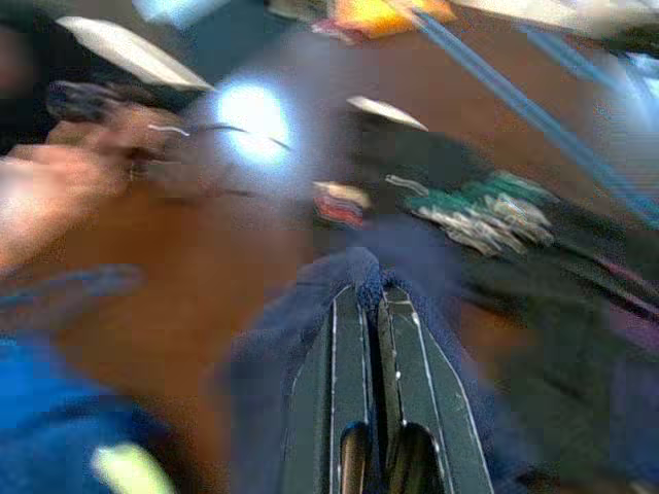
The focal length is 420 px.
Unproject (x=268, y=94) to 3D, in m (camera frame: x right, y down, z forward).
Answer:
(-0.097, -0.227, 0.631)

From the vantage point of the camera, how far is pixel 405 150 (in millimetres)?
486

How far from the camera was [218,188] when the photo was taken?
496mm

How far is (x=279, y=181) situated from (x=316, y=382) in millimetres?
425

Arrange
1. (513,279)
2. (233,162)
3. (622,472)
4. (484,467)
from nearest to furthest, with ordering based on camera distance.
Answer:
1. (484,467)
2. (622,472)
3. (513,279)
4. (233,162)

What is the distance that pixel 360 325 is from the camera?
87 mm

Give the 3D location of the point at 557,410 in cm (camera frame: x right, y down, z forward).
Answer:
(14.8, 10.9, 27.4)

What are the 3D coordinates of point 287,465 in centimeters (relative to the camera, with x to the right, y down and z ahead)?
(-0.6, 3.2, 6.0)

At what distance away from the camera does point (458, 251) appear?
1.236ft

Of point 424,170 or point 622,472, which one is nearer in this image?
point 622,472

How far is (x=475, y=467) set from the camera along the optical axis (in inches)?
2.39

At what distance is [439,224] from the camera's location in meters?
0.404

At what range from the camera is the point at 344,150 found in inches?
19.75

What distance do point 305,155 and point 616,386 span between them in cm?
37.8

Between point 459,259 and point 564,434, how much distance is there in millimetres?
153

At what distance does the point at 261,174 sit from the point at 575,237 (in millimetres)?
336

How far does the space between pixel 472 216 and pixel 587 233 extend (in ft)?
0.334

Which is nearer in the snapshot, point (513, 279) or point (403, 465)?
point (403, 465)

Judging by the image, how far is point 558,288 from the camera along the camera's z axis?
351 mm

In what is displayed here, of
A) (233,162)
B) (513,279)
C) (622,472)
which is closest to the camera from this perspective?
(622,472)

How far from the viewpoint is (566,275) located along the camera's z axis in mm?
359

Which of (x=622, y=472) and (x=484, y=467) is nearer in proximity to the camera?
(x=484, y=467)

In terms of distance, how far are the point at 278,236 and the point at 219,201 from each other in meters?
0.100
